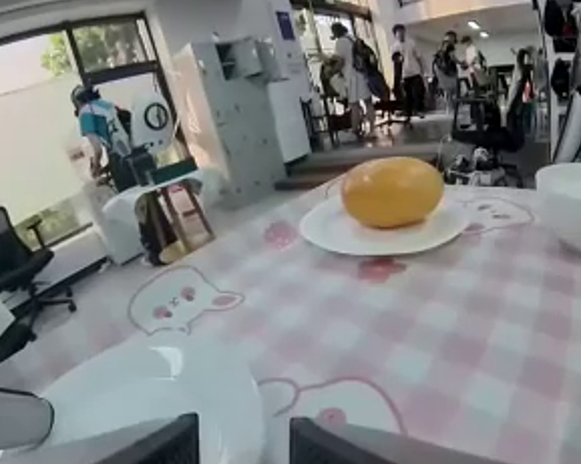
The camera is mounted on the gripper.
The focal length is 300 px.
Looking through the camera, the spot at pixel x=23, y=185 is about 2.23 m away.
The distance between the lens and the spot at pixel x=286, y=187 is 3.75 m.
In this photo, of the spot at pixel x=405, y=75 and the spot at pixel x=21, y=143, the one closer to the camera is the spot at pixel x=21, y=143.
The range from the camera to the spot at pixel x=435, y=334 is 0.16 m.
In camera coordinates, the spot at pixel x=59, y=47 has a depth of 2.40 m.
